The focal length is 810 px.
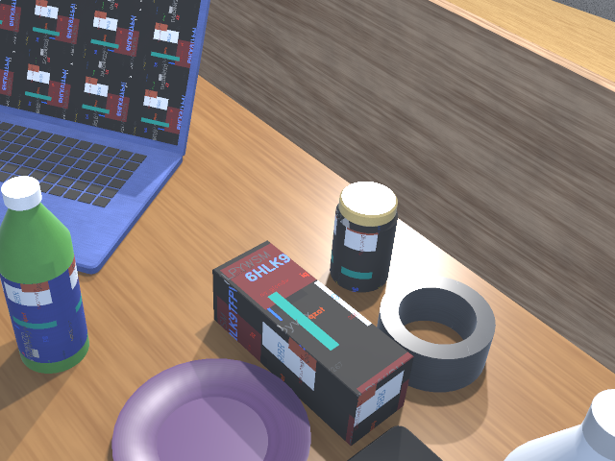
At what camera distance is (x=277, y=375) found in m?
0.775

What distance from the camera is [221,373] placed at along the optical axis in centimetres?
76.4

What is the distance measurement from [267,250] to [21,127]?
439 millimetres

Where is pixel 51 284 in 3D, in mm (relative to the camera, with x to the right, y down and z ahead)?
(-221, 47, 700)

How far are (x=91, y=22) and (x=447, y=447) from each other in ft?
2.220

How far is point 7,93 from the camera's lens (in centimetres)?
107.3

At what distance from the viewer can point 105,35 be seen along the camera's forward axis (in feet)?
3.371

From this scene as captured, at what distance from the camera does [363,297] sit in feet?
2.851

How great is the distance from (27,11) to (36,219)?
482mm

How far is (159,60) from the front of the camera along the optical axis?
1.016 meters

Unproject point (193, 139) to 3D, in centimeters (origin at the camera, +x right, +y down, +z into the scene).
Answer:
(-15.1, -12.0, 107.7)

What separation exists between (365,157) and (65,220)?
582mm

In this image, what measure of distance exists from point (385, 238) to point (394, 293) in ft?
0.189

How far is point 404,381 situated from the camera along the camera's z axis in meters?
0.730

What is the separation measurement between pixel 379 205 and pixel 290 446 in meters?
0.254

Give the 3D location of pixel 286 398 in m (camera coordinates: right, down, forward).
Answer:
(-0.019, 0.153, 0.744)

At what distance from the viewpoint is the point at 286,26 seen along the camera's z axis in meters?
1.379

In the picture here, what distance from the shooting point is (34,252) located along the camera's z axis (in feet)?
2.224
